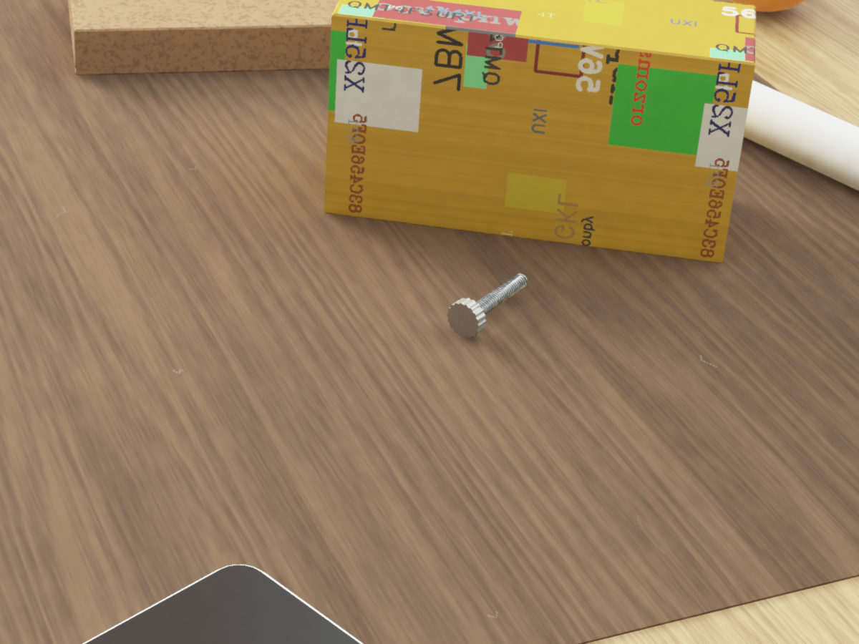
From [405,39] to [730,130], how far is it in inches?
5.15

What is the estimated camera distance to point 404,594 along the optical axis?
0.591 metres

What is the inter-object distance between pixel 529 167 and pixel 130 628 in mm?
288

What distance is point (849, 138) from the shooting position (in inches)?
32.72

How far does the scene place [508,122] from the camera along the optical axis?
0.760 meters

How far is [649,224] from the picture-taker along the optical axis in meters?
0.774

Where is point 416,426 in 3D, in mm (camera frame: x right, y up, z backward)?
(-4, -36, -668)

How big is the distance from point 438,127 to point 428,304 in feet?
0.249

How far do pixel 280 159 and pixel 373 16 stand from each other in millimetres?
107

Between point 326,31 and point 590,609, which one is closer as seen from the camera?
point 590,609

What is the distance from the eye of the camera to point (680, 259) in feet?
2.559

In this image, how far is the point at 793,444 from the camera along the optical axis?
2.209ft

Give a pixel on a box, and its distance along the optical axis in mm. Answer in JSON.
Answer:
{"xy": [542, 118], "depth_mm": 757}

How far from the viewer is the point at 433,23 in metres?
0.745

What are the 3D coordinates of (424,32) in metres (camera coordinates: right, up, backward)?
(-0.002, 0.112, -0.745)

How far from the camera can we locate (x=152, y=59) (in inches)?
35.16

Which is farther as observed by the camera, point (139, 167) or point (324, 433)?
point (139, 167)

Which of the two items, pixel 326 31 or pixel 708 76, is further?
pixel 326 31
